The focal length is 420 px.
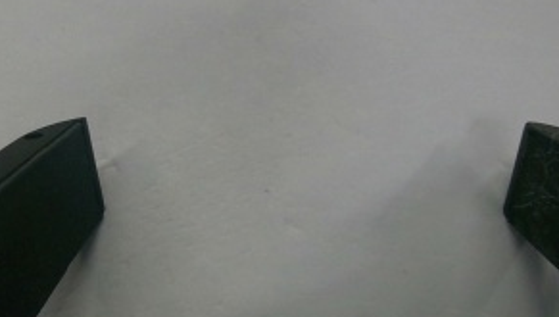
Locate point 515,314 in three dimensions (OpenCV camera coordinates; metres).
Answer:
(0.063, 0.042, 0.113)

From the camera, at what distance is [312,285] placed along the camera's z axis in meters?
0.111

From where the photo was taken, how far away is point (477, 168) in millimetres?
121

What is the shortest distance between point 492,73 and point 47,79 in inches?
5.38

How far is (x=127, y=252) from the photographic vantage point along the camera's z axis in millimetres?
111

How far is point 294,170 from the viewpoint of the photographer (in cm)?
11.8

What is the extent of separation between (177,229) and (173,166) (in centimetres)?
1.8

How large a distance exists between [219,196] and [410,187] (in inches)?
2.11

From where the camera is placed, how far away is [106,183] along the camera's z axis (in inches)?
4.52

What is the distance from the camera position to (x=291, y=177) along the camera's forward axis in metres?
0.118

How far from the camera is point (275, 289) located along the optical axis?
11.0 centimetres

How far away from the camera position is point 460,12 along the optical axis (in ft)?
0.447

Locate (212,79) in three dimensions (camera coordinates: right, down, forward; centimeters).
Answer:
(-2.0, -2.4, 12.4)

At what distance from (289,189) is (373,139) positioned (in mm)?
29

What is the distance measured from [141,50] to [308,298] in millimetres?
86

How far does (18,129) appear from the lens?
11.5cm

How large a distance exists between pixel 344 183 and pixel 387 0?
6.4 cm

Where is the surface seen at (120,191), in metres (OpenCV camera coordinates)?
(-0.044, 0.009, 0.115)
